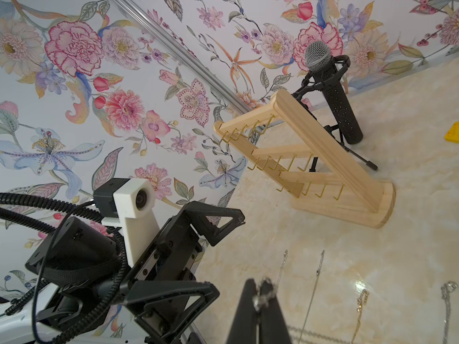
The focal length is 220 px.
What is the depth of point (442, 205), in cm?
33.4
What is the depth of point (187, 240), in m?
0.270
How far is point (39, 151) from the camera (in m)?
0.637
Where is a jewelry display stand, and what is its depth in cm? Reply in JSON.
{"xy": [359, 195], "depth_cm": 36.8}
